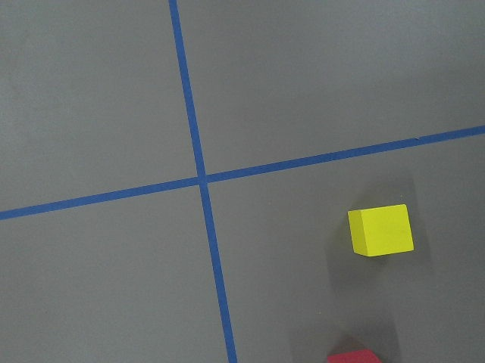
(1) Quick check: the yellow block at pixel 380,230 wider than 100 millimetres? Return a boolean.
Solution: false
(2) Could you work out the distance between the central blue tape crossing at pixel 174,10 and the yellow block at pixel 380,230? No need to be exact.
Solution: approximately 362 millimetres
